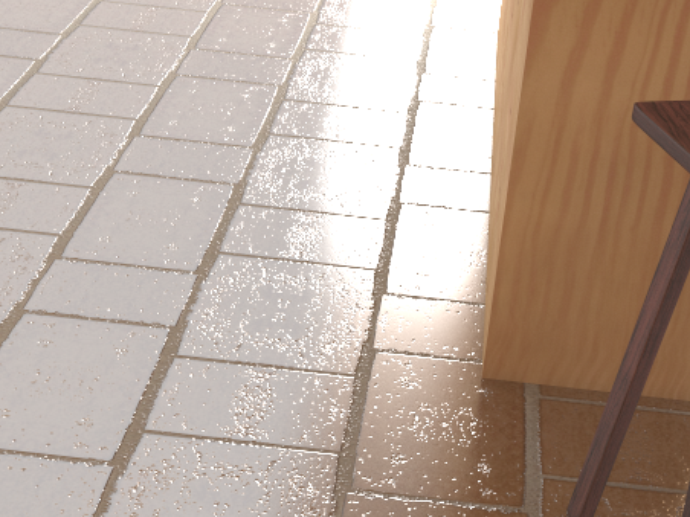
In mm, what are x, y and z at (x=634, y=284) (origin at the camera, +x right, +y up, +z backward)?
(622, -56, -2894)

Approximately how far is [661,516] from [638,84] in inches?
33.7

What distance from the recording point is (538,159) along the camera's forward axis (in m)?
2.79

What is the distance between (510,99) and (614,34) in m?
0.57

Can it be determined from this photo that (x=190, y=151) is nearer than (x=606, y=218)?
No

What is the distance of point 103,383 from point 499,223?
3.07 feet

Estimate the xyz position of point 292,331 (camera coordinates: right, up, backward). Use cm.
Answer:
(-12, -17, -317)

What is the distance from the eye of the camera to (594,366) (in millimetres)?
2996

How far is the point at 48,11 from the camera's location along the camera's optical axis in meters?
5.12

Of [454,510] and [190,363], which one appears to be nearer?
[454,510]

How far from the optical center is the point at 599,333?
2.96m

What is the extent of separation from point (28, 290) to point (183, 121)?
3.78 ft

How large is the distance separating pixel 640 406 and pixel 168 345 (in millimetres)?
1070

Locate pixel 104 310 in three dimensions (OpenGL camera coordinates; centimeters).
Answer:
(-56, -12, -320)

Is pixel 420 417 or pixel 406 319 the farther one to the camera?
pixel 406 319

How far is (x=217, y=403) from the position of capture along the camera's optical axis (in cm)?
288

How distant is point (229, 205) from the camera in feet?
12.3

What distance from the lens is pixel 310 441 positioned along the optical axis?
2.78 m

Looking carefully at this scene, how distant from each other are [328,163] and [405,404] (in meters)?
1.29

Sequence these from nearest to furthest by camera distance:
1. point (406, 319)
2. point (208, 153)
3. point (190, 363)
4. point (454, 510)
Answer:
point (454, 510) → point (190, 363) → point (406, 319) → point (208, 153)

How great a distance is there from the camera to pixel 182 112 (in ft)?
14.2

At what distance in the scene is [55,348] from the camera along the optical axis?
304cm

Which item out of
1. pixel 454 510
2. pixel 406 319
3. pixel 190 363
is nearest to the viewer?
pixel 454 510
